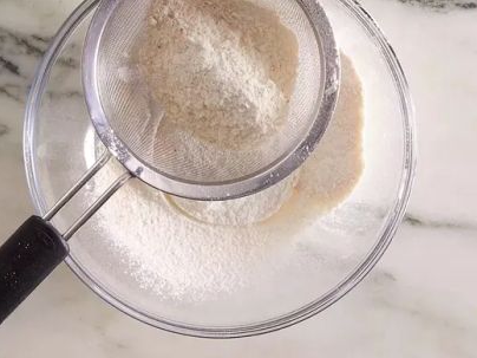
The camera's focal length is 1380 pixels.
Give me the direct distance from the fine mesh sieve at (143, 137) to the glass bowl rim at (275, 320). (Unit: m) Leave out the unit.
0.13
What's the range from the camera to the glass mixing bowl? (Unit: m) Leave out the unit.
0.82
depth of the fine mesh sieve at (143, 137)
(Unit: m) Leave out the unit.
0.80
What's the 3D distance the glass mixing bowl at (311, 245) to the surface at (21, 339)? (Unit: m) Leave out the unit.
0.19
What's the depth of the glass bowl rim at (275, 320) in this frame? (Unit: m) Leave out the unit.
0.82
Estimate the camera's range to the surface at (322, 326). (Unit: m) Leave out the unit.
0.84
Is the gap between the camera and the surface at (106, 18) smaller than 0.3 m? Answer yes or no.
No.
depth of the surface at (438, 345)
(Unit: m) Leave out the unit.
0.85
